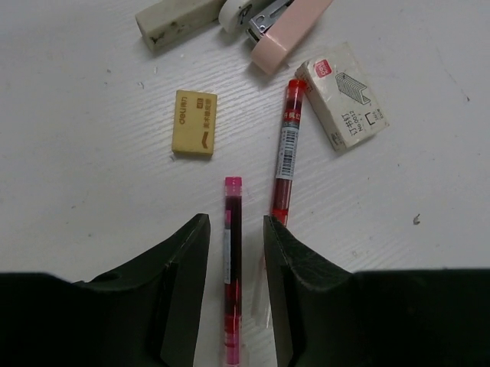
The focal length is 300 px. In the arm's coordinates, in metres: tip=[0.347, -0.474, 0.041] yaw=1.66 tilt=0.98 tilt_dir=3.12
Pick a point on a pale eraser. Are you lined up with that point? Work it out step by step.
Pale eraser: pixel (176, 21)
Spot straight below the gripper: (232, 219)
Gap right in the image ≈ -0.030 m
Gap up in the image ≈ 0.102 m
Image right, in the arm's axes = (cos(yaw), sin(yaw)) = (cos(1.66), sin(1.66)) = (-0.089, 0.996)
Image up, in the arm's axes = (-sin(yaw), cos(yaw)) = (-0.996, -0.089)
Move = gap right * image right + gap up * image up = -0.030 * (-0.089, 0.996) + 0.102 * (-0.996, -0.089) = (-0.099, -0.039) m
Target = tip + move = (0.347, -0.474) + (-0.099, -0.039) = (0.248, -0.513) m
Distance to move = sqrt((-0.099)^2 + (-0.039)^2) = 0.106 m
Lined up (within 0.02 m)? 0.106 >= 0.02, so no
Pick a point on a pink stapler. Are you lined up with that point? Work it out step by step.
Pink stapler: pixel (290, 32)
Spot straight below the gripper: (232, 219)
Gap right in the image ≈ 0.028 m
Gap up in the image ≈ 0.096 m
Image right, in the arm's axes = (cos(yaw), sin(yaw)) = (cos(1.66), sin(1.66)) = (-0.089, 0.996)
Image up, in the arm's axes = (-sin(yaw), cos(yaw)) = (-0.996, -0.089)
Move = gap right * image right + gap up * image up = 0.028 * (-0.089, 0.996) + 0.096 * (-0.996, -0.089) = (-0.098, 0.019) m
Target = tip + move = (0.347, -0.474) + (-0.098, 0.019) = (0.249, -0.455) m
Distance to move = sqrt((-0.098)^2 + 0.019^2) = 0.100 m
Lined up (within 0.02 m)? 0.100 >= 0.02, so no
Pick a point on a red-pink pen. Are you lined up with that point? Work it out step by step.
Red-pink pen: pixel (231, 267)
Spot straight below the gripper: (232, 219)
Gap right in the image ≈ -0.001 m
Gap up in the image ≈ -0.027 m
Image right, in the arm's axes = (cos(yaw), sin(yaw)) = (cos(1.66), sin(1.66)) = (-0.089, 0.996)
Image up, in the arm's axes = (-sin(yaw), cos(yaw)) = (-0.996, -0.089)
Move = gap right * image right + gap up * image up = -0.001 * (-0.089, 0.996) + (-0.027) * (-0.996, -0.089) = (0.027, 0.001) m
Target = tip + move = (0.347, -0.474) + (0.027, 0.001) = (0.374, -0.473) m
Distance to move = sqrt(0.027^2 + 0.001^2) = 0.027 m
Lined up (within 0.02 m)? 0.027 >= 0.02, so no
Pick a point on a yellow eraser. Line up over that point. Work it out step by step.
Yellow eraser: pixel (194, 124)
Spot straight below the gripper: (232, 219)
Gap right in the image ≈ -0.022 m
Gap up in the image ≈ 0.050 m
Image right, in the arm's axes = (cos(yaw), sin(yaw)) = (cos(1.66), sin(1.66)) = (-0.089, 0.996)
Image up, in the arm's axes = (-sin(yaw), cos(yaw)) = (-0.996, -0.089)
Move = gap right * image right + gap up * image up = -0.022 * (-0.089, 0.996) + 0.050 * (-0.996, -0.089) = (-0.048, -0.026) m
Target = tip + move = (0.347, -0.474) + (-0.048, -0.026) = (0.299, -0.500) m
Distance to move = sqrt((-0.048)^2 + (-0.026)^2) = 0.055 m
Lined up to begin with (within 0.02 m)? 0.055 >= 0.02, so no
